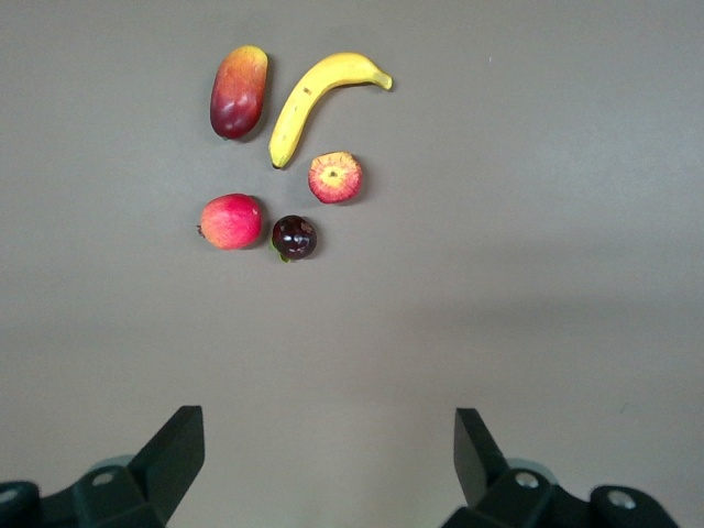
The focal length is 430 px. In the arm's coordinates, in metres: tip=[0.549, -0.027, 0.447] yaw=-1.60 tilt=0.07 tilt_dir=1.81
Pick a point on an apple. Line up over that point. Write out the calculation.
Apple: at (336, 171)
Going straight down, the gripper lands at: (370, 278)
Error right in the image ≈ -0.038 m
Error up in the image ≈ 0.144 m
Image right, in the arm's axes = (cos(yaw), sin(yaw)) = (cos(-1.60), sin(-1.60)) = (-0.029, -1.000)
Image up, in the arm's axes = (-sin(yaw), cos(yaw)) = (1.000, -0.029)
Move = error right × image right + error up × image up = -0.038 × (-0.029, -1.000) + 0.144 × (1.000, -0.029) = (0.145, 0.034) m
Target = tip + move = (0.549, -0.027) + (0.145, 0.034) = (0.694, 0.007) m
Length of the move = √(0.145² + 0.034²) = 0.149 m
Already lined up (within 0.02 m)? 0.149 ≥ 0.02, so no
